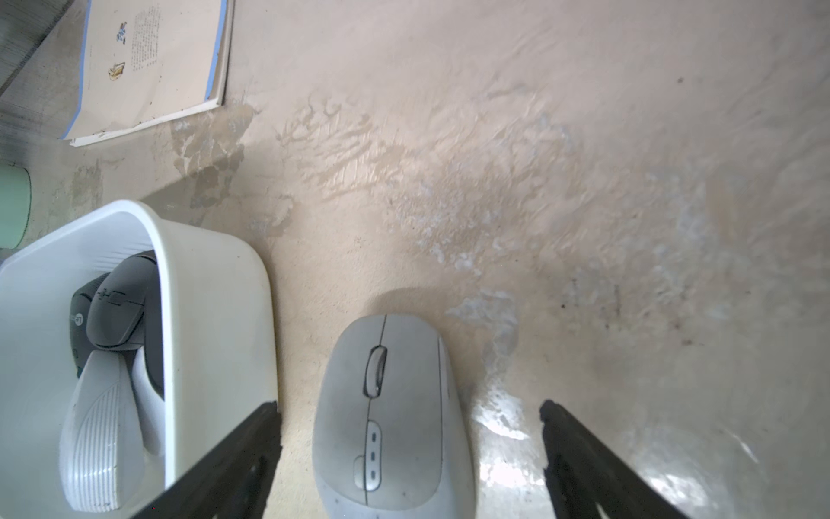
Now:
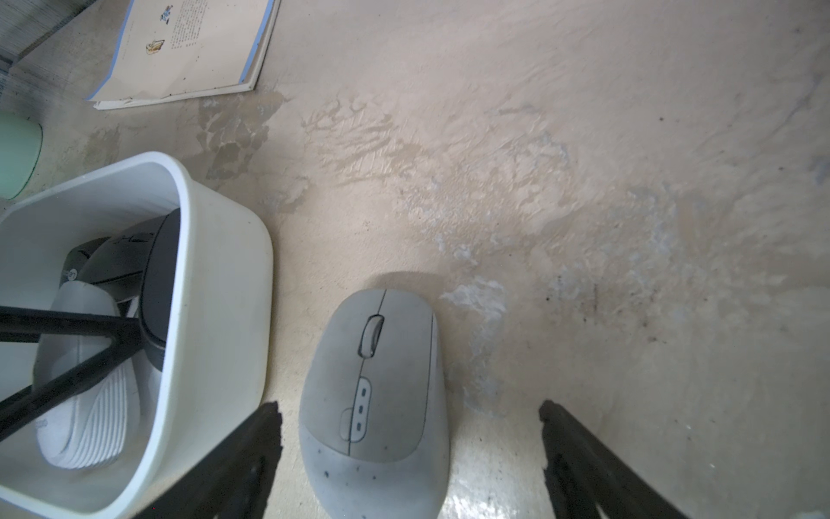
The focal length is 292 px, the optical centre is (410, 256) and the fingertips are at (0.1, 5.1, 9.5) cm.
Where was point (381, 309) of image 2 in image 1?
[383, 339]
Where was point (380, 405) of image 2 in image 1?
[393, 450]
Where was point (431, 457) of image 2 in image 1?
[453, 495]
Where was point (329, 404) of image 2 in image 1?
[340, 451]
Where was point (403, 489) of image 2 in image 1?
out of view
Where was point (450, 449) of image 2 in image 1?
[474, 475]
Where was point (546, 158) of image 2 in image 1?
[546, 144]
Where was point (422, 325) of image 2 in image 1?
[428, 353]
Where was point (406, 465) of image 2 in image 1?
[427, 509]
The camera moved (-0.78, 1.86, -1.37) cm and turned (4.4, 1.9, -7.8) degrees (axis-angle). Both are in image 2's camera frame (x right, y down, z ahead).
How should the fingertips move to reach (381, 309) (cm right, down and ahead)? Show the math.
In image 1: (383, 339)
Lens distortion: small
Without the rotation = (383, 339) rotated by (-4.4, -1.9, 7.8) degrees = (360, 359)
Disparity in y = 359 - 309 = 50 px
Pixels from centre = 359 - 256 = 103 px
Depth = (focal length * move down - pixels from centre * move ahead) / disparity = (292 * 1.86 - 103 * (-1.37)) / 50 = (543.12 - (-141.11)) / 50 = 684.23 / 50 = 13.7 cm
Right of the camera: about -1.4 cm
Down from the camera: about 2.3 cm
From the fingertips = (right, down, depth) - fingertips = (-1.4, 2.3, 13.7) - (0.1, 5.1, 9.5) = (-1.5, -2.8, 4.2) cm
Would closing now pinch that exact spot? no
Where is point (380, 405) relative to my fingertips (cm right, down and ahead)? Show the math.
In image 1: (393, 450)
Lens distortion: small
Without the rotation = (393, 450) rotated by (-4.4, -1.9, 7.8) degrees = (353, 480)
Disparity in y = 480 - 405 = 75 px
Pixels from centre = 480 - 256 = 224 px
Depth = (focal length * move down - pixels from centre * move ahead) / disparity = (292 * 1.86 - 224 * (-1.37)) / 75 = (543.12 - (-306.88)) / 75 = 850 / 75 = 11.3 cm
Right of the camera: about -1.1 cm
Down from the camera: about 5.4 cm
From the fingertips = (right, down, depth) - fingertips = (-1.1, 5.4, 11.3) - (0.1, 5.1, 9.5) = (-1.2, 0.3, 1.8) cm
Would closing now pinch that exact spot? maybe
